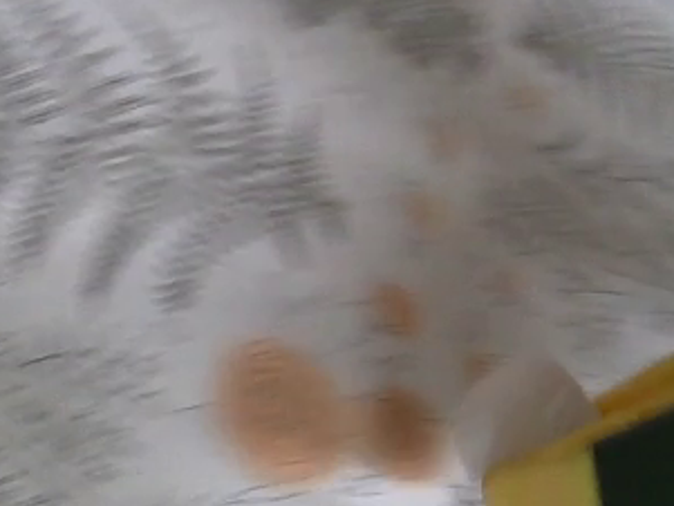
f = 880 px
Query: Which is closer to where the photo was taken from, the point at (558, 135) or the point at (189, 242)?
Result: point at (189, 242)
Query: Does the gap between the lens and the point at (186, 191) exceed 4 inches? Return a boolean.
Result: True
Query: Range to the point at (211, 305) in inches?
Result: 9.1
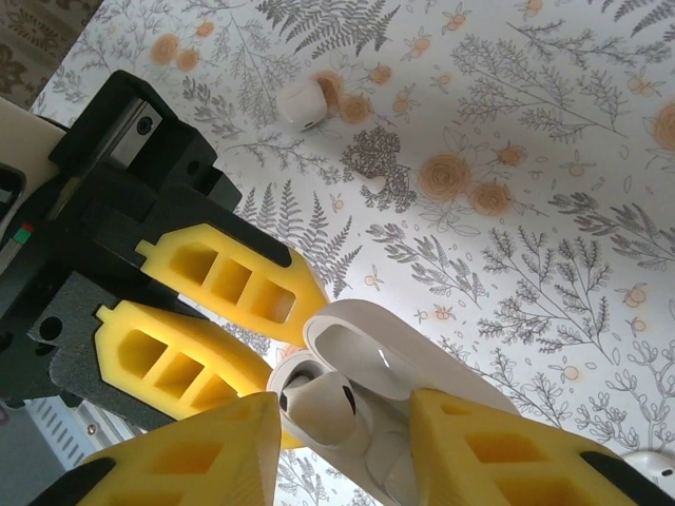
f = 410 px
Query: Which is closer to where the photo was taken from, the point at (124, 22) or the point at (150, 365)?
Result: point at (150, 365)
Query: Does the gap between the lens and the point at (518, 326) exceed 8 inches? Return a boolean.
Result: True
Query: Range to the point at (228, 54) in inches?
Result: 17.3
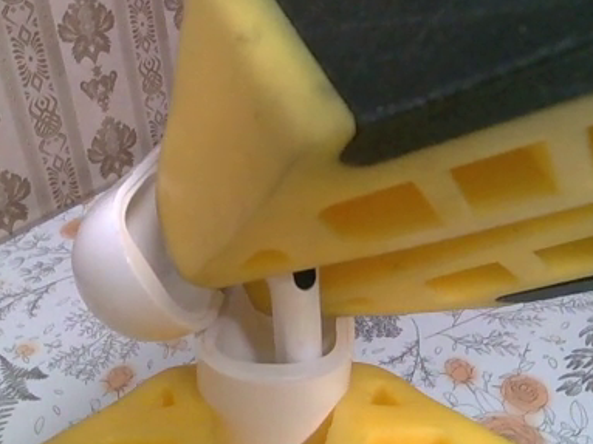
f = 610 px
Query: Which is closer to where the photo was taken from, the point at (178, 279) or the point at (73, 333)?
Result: point at (178, 279)
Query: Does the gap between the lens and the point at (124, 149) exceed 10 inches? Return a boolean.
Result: True
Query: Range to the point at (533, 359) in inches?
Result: 15.8
